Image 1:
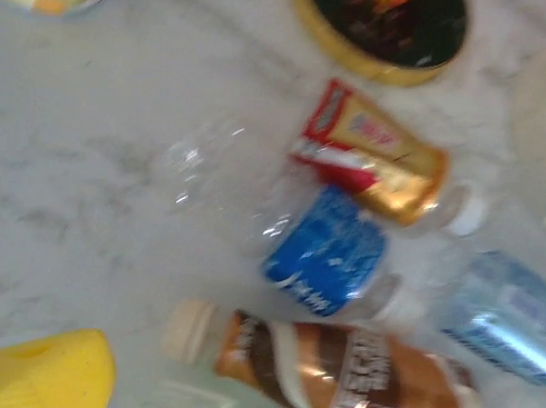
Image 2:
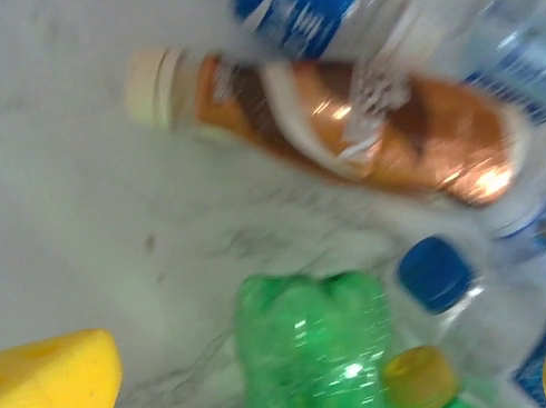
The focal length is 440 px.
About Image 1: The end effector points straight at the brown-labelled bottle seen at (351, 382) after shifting 0.4 in to the right and 3.9 in down.
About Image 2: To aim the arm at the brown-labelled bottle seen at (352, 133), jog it 0.3 in to the right and 0.7 in up.
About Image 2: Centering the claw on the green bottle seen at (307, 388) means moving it 0.3 in to the left and 2.0 in down.
